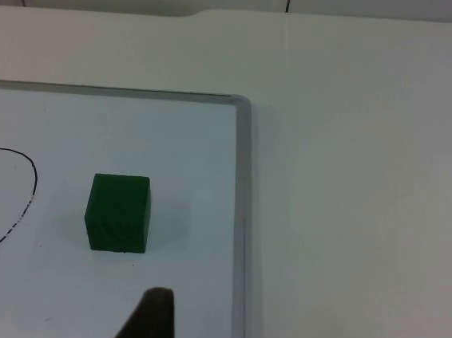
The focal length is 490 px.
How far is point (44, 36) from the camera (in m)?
0.659
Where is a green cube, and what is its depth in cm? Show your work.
Pixel: (118, 211)
Edge pixels: (115, 251), (120, 174)
Apparent size = √((120 − 115)² + (251 − 174)²) = 77 px
Real size ≈ 6.8 cm
Distance from the camera = focal length × real size / apparent size = 490 × 6.8 / 77 = 43.3 cm
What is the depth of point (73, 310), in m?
0.397
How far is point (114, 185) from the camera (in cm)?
41.6
